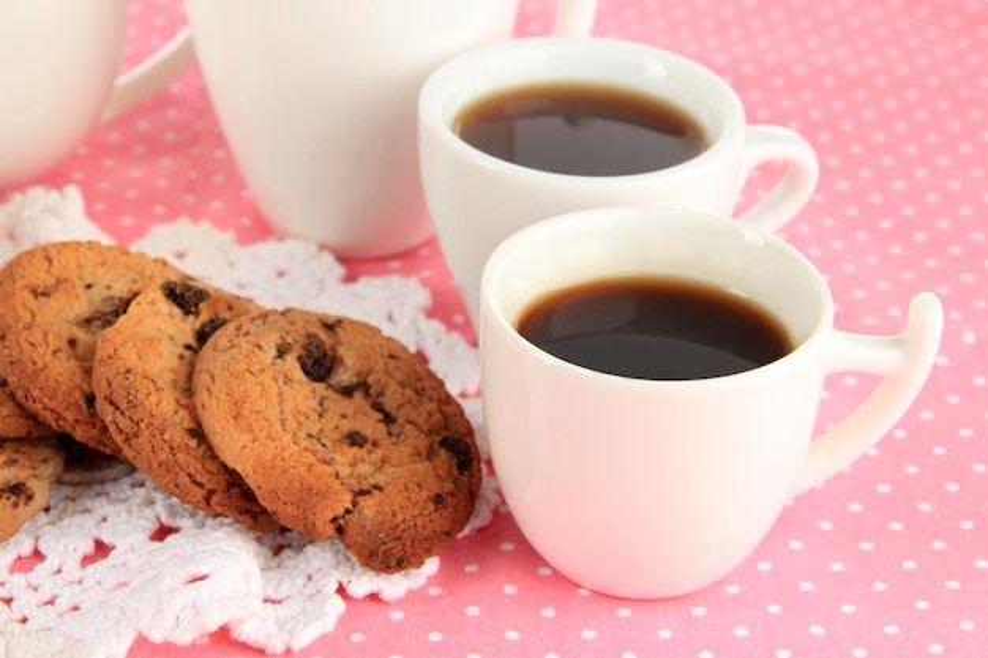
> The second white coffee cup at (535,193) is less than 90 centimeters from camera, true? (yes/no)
yes
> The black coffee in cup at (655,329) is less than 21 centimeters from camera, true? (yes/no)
no
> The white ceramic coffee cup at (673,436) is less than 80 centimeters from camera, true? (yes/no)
yes
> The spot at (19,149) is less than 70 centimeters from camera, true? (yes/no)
yes
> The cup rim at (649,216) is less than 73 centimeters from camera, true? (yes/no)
yes
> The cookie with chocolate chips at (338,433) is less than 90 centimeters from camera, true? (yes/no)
yes
